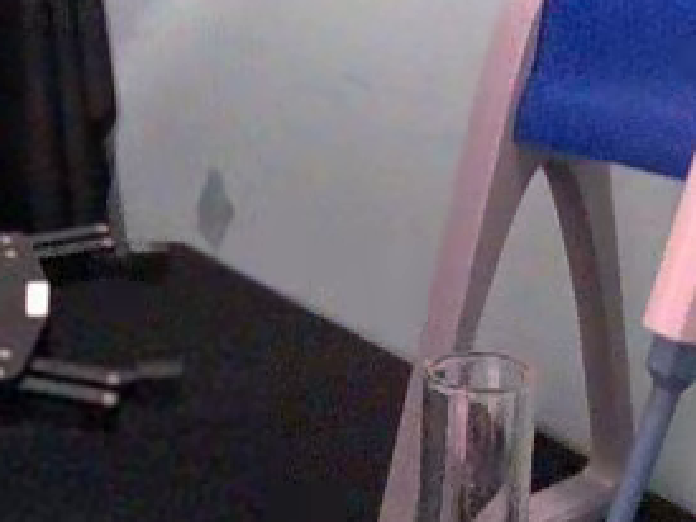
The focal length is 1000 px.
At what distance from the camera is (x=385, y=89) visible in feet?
2.194

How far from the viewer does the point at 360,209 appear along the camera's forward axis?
71.6 cm

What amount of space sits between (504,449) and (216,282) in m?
0.726

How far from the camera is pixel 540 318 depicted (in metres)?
0.584

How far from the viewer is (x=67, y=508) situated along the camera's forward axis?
51.6 centimetres

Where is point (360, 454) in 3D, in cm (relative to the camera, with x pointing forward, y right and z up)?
(57.1, 0.8, -11.1)

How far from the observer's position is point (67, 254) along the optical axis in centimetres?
44.4

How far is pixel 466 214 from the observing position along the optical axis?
401 millimetres

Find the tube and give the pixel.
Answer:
(477, 513)

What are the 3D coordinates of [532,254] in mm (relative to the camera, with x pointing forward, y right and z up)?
(582, 109, 4)

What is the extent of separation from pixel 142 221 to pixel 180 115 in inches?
6.26

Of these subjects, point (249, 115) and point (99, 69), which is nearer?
point (249, 115)

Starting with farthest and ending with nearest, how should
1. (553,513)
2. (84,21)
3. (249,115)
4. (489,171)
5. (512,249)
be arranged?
(84,21)
(249,115)
(512,249)
(553,513)
(489,171)

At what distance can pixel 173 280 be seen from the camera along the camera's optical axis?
33.82 inches

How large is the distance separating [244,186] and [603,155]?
52.4 cm

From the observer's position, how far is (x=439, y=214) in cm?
64.6

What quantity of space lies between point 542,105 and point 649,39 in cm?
5.2

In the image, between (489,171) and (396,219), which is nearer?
(489,171)
